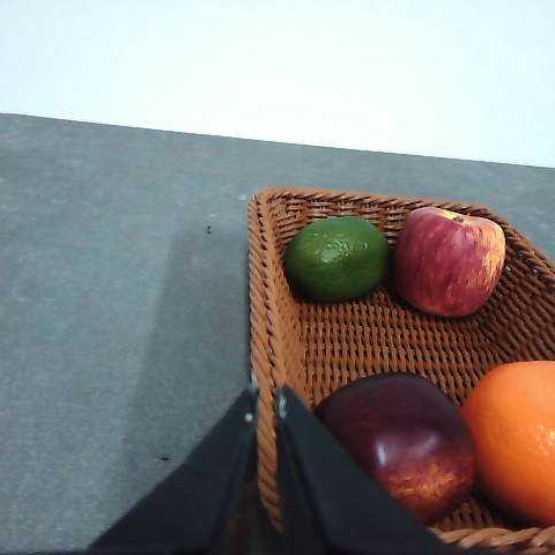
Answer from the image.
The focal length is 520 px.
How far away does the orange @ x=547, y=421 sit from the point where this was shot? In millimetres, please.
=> 209 millimetres.
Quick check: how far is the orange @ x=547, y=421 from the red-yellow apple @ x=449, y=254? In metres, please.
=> 0.140 metres.
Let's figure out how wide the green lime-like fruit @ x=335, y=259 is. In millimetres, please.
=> 71 millimetres.
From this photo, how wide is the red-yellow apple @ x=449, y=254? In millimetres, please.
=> 67 millimetres.
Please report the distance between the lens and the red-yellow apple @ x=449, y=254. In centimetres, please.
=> 33.0 centimetres.
